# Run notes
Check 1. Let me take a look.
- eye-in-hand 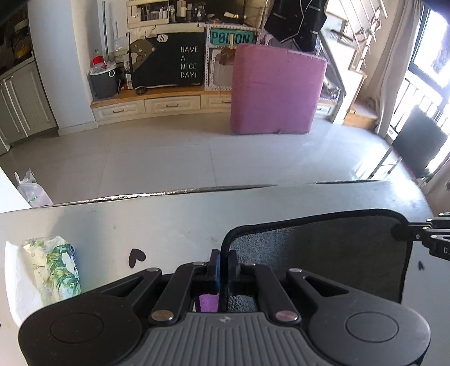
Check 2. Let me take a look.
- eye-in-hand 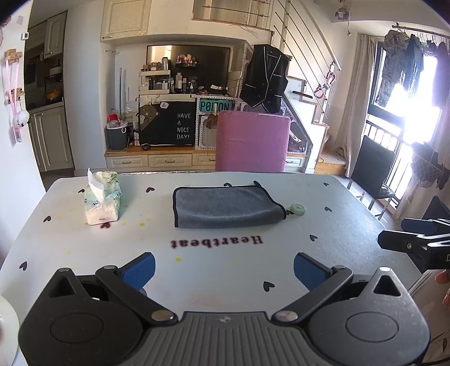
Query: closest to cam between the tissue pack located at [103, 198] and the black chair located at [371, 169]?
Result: The tissue pack.
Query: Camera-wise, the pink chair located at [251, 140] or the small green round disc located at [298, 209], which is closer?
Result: The small green round disc.
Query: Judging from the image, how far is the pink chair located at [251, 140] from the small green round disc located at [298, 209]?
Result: 1.5 m.
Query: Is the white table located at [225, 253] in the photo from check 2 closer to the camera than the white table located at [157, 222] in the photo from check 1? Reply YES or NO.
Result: NO.
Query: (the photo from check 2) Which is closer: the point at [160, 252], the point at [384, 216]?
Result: The point at [160, 252].
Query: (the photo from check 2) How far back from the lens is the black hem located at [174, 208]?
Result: 0.5 m.
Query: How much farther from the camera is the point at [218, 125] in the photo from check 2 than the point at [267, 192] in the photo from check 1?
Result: 1.5 m.
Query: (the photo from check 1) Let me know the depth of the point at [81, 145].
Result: 1.5 m.
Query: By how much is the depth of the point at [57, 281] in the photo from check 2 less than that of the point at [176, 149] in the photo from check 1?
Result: 1.4 m.
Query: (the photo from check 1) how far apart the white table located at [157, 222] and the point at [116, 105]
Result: 1.7 m.
